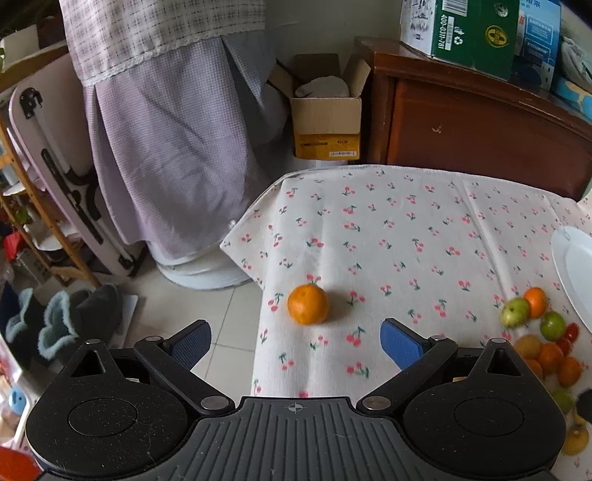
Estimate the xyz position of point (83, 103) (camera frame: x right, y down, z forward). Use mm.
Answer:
(-372, -265, 316)

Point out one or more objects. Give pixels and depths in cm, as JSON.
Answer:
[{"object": "bench", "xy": [407, 229], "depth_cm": 26.6}]

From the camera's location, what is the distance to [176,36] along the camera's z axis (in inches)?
9.62

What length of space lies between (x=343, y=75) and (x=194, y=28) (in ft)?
1.430

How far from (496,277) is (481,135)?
0.666 ft

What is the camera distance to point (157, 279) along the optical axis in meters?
0.635

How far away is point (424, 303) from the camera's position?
0.215 meters

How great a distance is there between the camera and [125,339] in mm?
521

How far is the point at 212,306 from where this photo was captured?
588mm

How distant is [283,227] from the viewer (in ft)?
0.847

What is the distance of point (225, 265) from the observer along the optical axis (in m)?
0.582

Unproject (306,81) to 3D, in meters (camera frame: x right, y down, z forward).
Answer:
(0.025, -0.433, 0.588)

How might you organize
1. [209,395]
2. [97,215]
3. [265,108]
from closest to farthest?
[209,395]
[265,108]
[97,215]

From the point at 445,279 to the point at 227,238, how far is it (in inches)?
11.20

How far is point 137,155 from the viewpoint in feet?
1.136

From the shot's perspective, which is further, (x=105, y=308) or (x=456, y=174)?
(x=105, y=308)

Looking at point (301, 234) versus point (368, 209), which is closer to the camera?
point (301, 234)

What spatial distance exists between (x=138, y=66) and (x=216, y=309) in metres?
0.494
